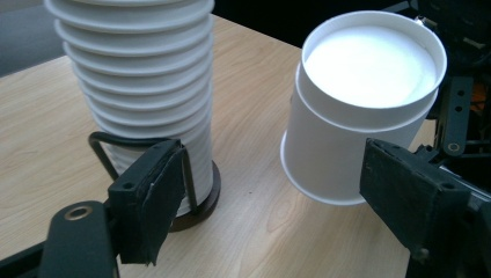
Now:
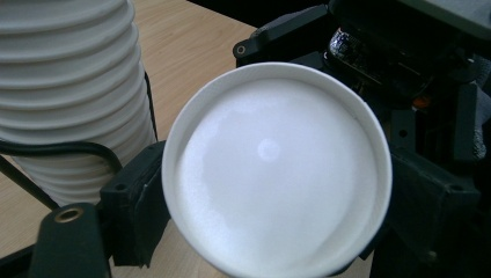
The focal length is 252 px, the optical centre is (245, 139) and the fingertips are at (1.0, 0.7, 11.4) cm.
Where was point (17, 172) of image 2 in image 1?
[107, 159]
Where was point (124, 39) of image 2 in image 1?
[205, 43]
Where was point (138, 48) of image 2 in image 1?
[210, 52]
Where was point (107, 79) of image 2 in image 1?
[192, 72]
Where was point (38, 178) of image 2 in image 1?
[123, 167]
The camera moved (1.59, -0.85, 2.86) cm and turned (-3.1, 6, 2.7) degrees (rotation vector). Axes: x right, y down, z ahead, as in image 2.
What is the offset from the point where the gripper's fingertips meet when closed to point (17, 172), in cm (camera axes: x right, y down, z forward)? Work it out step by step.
Same point in image 1: (107, 159)
Lens distortion: small
Corrected for the turn = (107, 159) rotated by (3.1, -6, -2.7) degrees = (72, 154)
Shift in x = 72 − 17 = 55 px
Pixels from centre = 72 − 245 = -173 px
Depth = (focal length × move right − pixels from centre × move ahead) ÷ shift = (252 × 1.59 − (-173) × 2.86) ÷ 55 = (400.68 − (-494.78)) ÷ 55 = 895.46 ÷ 55 = 16.3 cm
Right of the camera ≈ -14.9 cm
Down from the camera ≈ 2.1 cm
From the fingertips = (right, down, depth) − fingertips = (-14.9, 2.1, 16.3) − (1.0, 0.7, 11.4) = (-15.9, 1.4, 4.9) cm
Is that point where the fingertips would close? no
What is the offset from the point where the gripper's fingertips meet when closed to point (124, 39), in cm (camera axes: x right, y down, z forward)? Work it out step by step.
Same point in image 1: (205, 43)
Lens distortion: small
Corrected for the turn = (205, 43) rotated by (3.1, -6, -2.7) degrees = (171, 27)
Shift in x = 171 − 124 = 47 px
Pixels from centre = 171 − 245 = -74 px
Depth = (focal length × move right − pixels from centre × move ahead) ÷ shift = (252 × 1.59 − (-74) × 2.86) ÷ 47 = (400.68 − (-211.64)) ÷ 47 = 612.32 ÷ 47 = 13.0 cm
Right of the camera = (x − centre x) × depth ÷ focal length = (124 − 245) × 13.0 ÷ 252 = -6.2 cm
Down from the camera = (y − centre y) × depth ÷ focal length = (39 − 139) × 13.0 ÷ 252 = -5.2 cm
From the fingertips = (right, down, depth) − fingertips = (-6.2, -5.2, 13.0) − (1.0, 0.7, 11.4) = (-7.2, -5.9, 1.6) cm
Is that point where the fingertips would close? no
